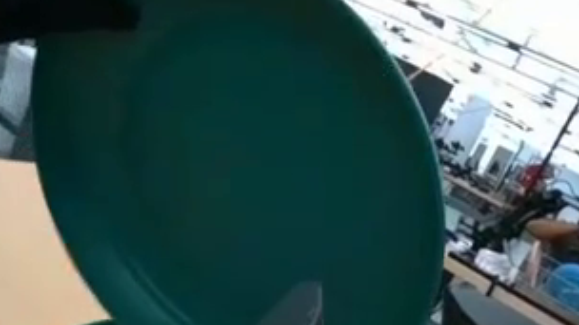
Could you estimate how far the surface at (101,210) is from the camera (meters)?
approximately 0.401 meters
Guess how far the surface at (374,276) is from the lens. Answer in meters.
approximately 0.309 meters
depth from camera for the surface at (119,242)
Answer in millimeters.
approximately 404 millimeters
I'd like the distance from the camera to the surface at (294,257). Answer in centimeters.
approximately 34.4 centimeters
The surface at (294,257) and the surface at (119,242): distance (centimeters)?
approximately 12.8 centimeters
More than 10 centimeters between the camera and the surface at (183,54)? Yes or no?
yes
